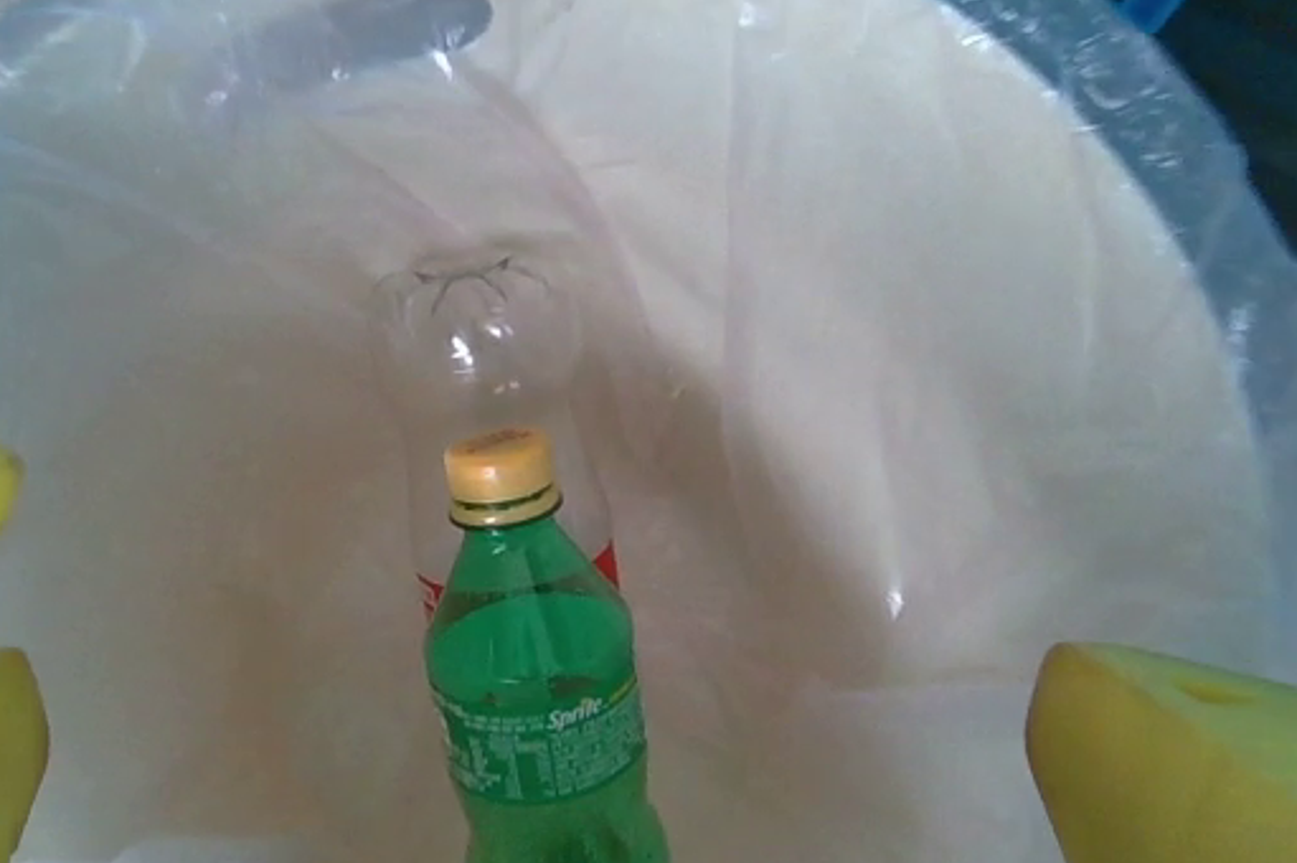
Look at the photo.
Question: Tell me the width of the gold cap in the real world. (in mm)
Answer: 29

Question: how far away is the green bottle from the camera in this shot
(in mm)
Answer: 272

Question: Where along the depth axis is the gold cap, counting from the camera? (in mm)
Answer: 272

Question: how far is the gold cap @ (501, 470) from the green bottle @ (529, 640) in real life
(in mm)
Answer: 47

